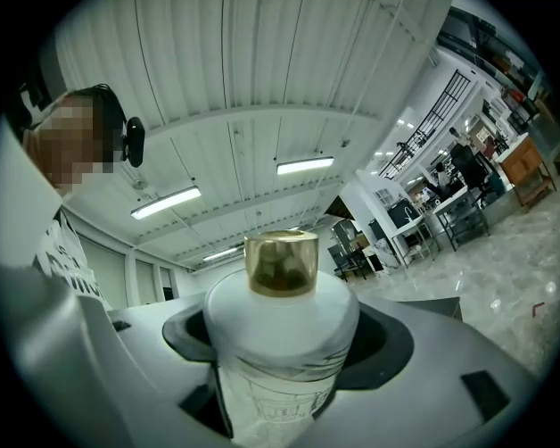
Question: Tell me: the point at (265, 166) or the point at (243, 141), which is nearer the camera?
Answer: the point at (243, 141)

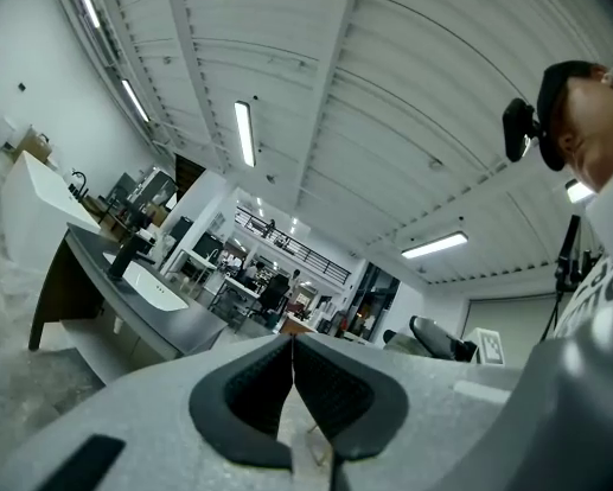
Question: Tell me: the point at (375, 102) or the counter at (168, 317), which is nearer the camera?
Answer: the counter at (168, 317)

